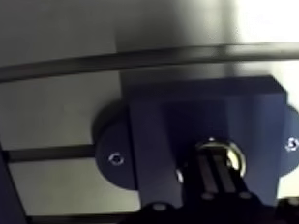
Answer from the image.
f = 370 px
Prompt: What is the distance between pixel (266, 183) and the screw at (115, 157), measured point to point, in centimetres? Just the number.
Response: 8.1

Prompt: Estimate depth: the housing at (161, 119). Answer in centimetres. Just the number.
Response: 16.9

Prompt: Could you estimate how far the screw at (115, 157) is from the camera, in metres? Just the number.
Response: 0.196

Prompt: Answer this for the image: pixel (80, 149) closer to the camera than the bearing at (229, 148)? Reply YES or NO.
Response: NO

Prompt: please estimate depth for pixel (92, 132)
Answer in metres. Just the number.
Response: 0.199

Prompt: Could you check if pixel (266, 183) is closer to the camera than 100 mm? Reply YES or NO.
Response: NO

